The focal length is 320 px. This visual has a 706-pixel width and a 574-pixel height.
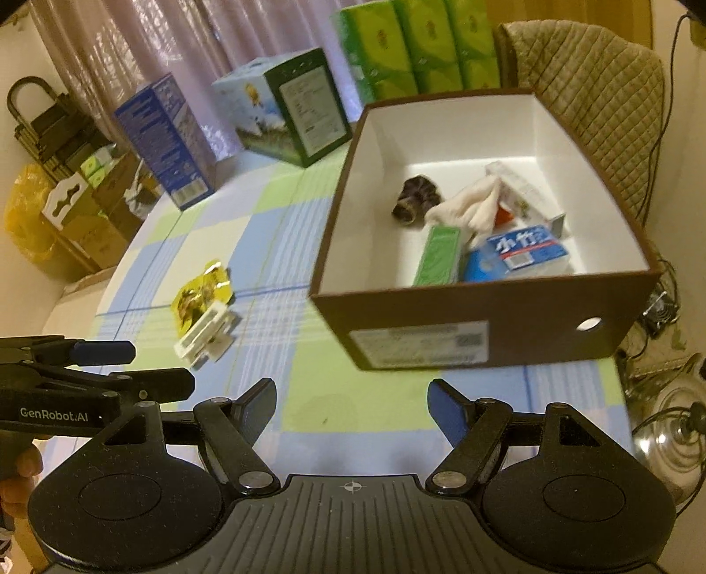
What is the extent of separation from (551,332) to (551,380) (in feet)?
0.19

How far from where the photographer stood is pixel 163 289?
48.5 cm

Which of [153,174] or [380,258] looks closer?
[380,258]

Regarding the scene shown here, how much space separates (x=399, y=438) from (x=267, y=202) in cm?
44.0

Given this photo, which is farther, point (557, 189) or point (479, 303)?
point (557, 189)

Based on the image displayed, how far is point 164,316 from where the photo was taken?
0.44 metres

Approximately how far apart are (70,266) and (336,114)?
1.45m

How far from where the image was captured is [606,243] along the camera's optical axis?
0.739ft

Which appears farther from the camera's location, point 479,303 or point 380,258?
point 380,258

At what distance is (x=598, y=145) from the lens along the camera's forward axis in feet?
1.67

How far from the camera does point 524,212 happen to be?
1.079 feet

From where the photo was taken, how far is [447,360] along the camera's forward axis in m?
0.26

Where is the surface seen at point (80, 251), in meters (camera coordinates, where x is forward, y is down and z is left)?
(1.082, -0.234, 1.200)

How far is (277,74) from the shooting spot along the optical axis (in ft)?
1.39

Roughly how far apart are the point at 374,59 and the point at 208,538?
0.54 meters

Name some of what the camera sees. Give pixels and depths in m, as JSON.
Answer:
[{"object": "blue tissue pack", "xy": [518, 254], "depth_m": 0.280}, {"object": "blue carton", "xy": [165, 141], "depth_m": 0.498}, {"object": "green carton", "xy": [439, 254], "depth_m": 0.287}, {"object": "white crumpled cloth", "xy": [472, 205], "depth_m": 0.314}]

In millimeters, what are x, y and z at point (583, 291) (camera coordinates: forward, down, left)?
(170, -8, -146)

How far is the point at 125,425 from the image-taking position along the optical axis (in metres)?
0.07
